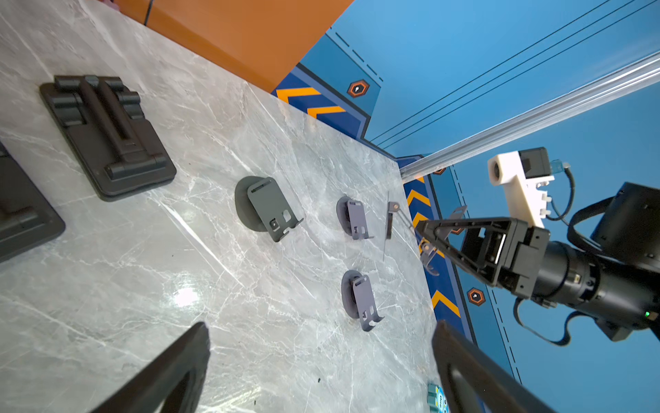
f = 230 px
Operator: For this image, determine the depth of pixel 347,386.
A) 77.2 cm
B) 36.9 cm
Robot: B) 36.9 cm
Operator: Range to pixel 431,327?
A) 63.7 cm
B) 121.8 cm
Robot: A) 63.7 cm
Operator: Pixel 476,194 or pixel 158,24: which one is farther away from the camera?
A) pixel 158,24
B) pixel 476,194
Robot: B) pixel 476,194
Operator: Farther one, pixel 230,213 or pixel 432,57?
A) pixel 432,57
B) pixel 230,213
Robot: A) pixel 432,57
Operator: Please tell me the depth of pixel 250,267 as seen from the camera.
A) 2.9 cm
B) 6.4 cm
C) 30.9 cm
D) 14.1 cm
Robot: C) 30.9 cm
